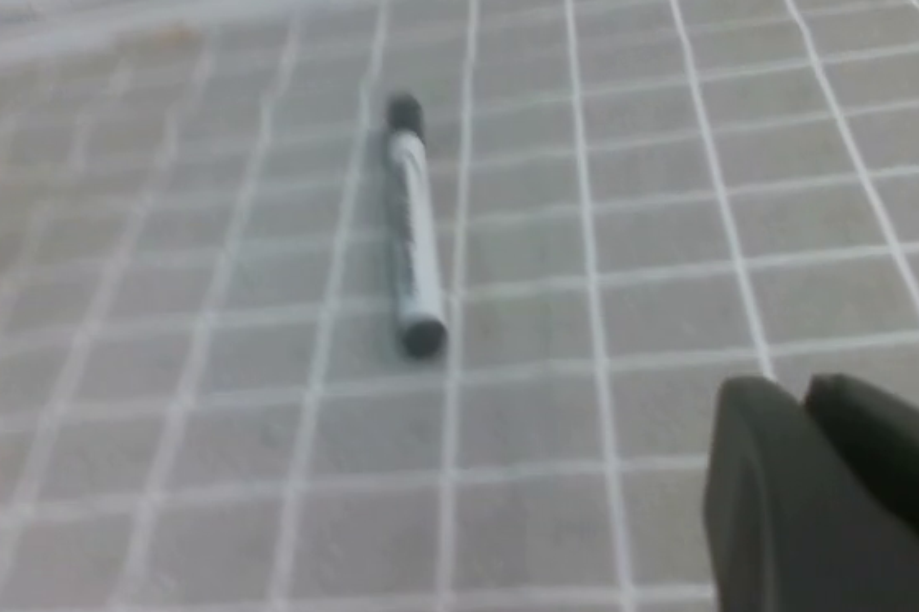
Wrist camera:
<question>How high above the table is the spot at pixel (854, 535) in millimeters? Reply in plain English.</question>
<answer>It's 159 millimeters up.</answer>
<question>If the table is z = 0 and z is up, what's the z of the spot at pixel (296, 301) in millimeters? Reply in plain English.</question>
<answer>Its height is 0 millimeters.</answer>
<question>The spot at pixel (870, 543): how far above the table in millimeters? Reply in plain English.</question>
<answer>It's 159 millimeters up.</answer>
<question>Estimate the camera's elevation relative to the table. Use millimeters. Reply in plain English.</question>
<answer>It's 236 millimeters up.</answer>
